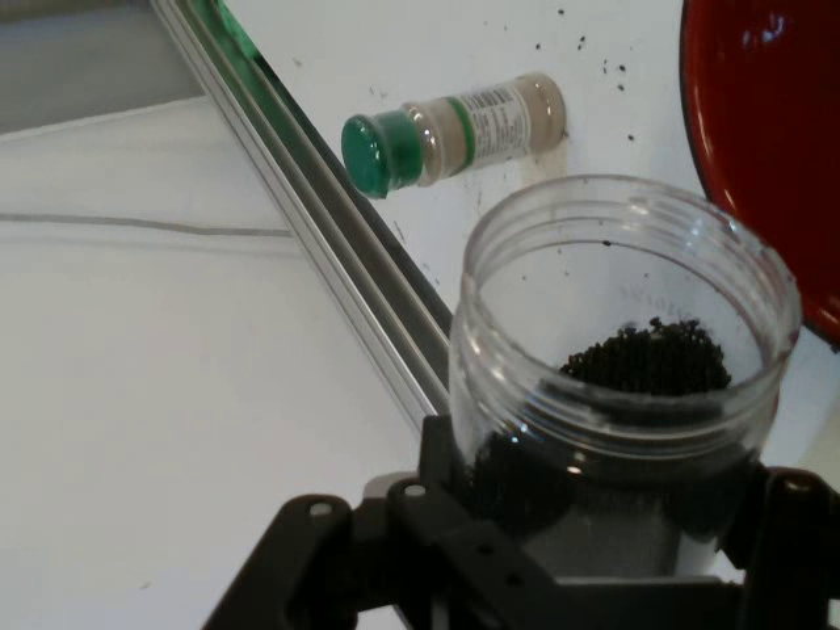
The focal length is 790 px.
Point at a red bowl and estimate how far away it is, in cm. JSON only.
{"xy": [759, 59], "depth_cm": 23.3}
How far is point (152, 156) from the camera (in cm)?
93.3
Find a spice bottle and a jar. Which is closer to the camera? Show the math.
Spice bottle: at (421, 143), depth: about 34.9 cm
Jar: at (617, 484), depth: about 13.5 cm
Depths: 13.5 < 34.9
Answer: jar
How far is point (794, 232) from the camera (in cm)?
23.5
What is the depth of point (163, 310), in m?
0.791
